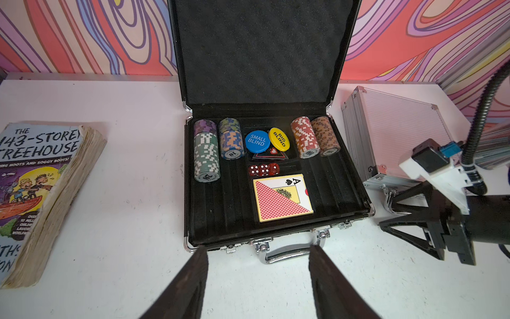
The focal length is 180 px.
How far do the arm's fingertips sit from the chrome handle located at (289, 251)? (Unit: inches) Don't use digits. Eight inches
